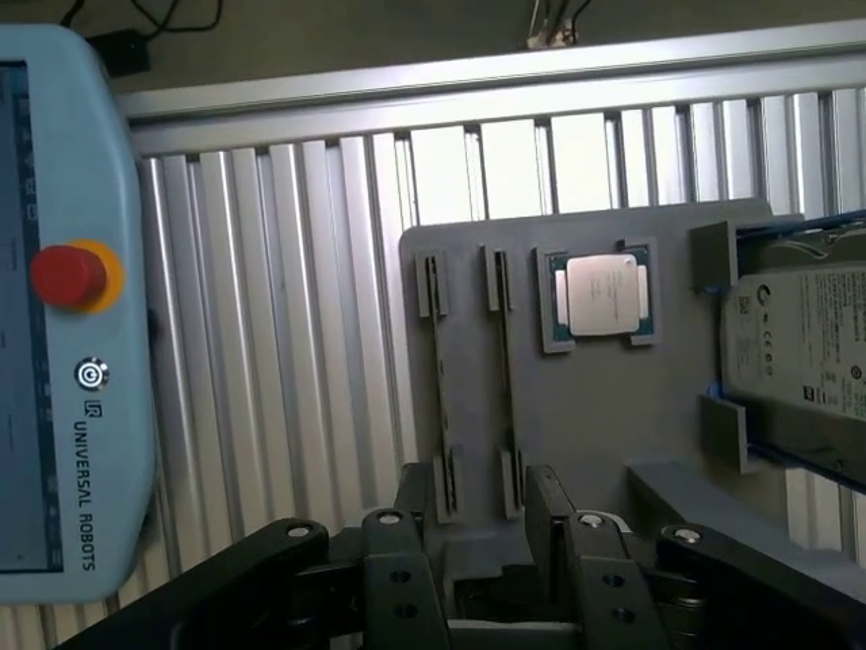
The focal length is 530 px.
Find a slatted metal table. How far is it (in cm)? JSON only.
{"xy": [299, 340], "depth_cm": 30.9}
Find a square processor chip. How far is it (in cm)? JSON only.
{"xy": [602, 297], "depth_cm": 28.3}
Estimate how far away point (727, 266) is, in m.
0.261
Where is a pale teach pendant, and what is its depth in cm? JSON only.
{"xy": [81, 408], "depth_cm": 27.0}
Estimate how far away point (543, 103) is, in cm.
30.1
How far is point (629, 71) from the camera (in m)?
0.303
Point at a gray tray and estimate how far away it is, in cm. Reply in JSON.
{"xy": [677, 434], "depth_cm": 30.1}
